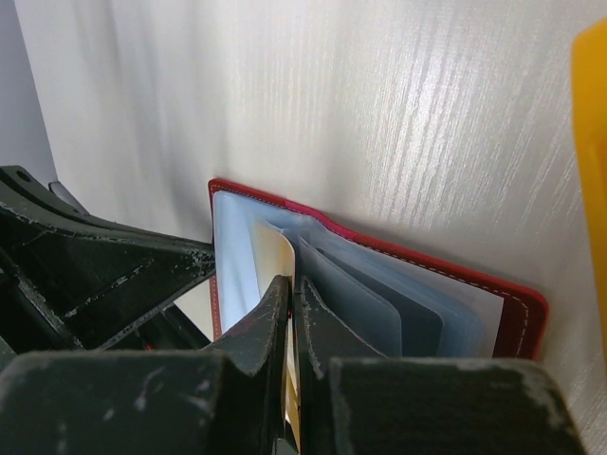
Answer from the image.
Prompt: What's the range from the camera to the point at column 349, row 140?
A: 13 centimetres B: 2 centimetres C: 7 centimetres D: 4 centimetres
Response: A

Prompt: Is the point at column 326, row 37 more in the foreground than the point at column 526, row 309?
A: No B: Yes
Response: A

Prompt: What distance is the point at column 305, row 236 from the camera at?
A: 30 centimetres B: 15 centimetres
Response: B

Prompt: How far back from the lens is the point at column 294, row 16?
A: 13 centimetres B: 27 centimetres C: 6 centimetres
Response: A

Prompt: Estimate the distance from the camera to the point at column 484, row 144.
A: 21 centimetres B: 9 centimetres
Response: B

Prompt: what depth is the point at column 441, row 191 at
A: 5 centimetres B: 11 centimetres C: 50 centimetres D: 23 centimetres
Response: B

